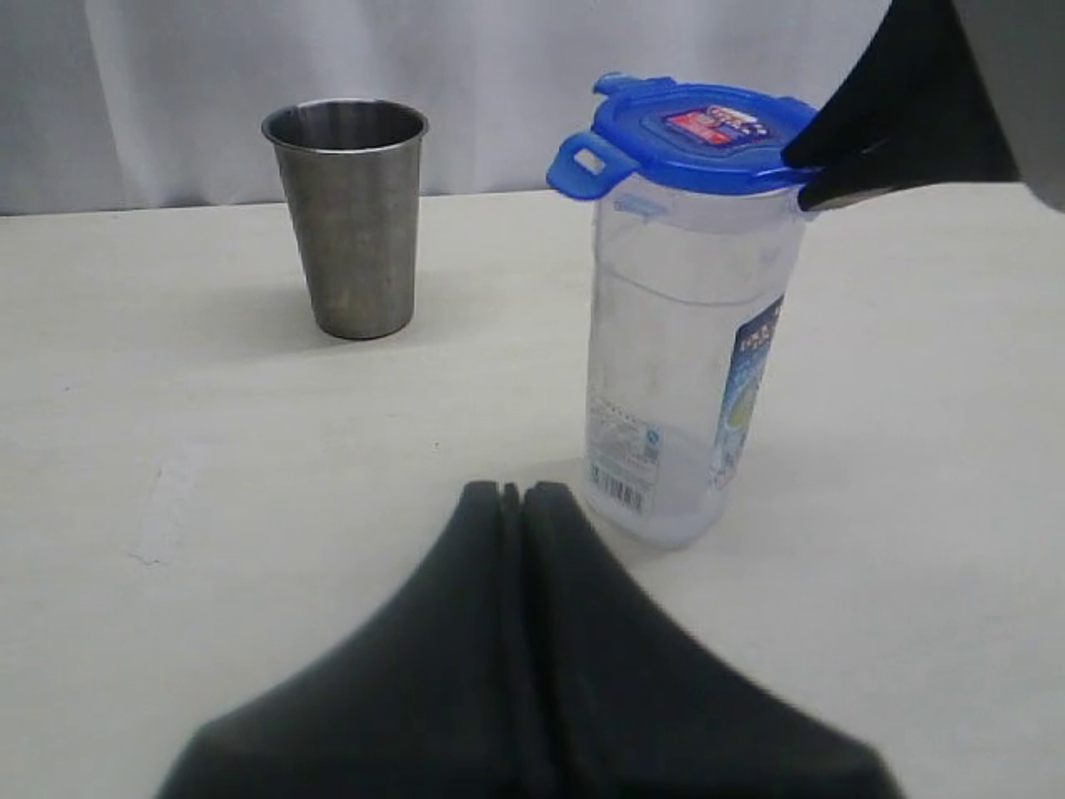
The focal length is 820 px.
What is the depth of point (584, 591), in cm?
8.4
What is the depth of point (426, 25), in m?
0.609
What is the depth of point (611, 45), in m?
0.652
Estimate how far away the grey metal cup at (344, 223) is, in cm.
48.9
